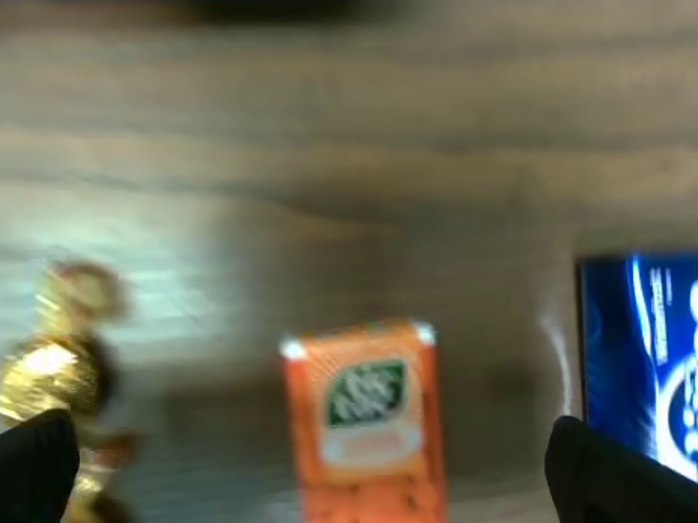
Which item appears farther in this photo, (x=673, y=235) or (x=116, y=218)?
(x=673, y=235)

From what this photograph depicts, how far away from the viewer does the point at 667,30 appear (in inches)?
6.57

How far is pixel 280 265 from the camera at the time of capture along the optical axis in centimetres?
13.8

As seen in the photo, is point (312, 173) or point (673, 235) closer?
point (312, 173)

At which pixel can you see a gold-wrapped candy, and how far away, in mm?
[57, 371], 114 mm

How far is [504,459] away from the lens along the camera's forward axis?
5.94 inches

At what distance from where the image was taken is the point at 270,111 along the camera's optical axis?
0.139 m

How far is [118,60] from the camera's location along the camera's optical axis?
130 mm

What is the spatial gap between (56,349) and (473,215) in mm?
122

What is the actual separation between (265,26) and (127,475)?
0.133m

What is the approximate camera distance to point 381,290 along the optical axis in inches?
5.68

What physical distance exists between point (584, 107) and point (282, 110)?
9.5 centimetres

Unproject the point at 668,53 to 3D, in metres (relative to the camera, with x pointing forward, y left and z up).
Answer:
(0.167, -0.102, 0.067)

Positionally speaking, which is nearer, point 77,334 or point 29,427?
point 29,427

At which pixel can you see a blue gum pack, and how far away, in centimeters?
(673,386), 12.8 centimeters

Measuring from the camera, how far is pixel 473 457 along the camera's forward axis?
0.488 ft

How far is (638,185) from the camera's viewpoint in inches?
6.42

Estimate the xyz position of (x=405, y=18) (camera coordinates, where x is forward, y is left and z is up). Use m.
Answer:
(0.148, -0.017, 0.073)

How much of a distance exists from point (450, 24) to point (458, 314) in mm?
88
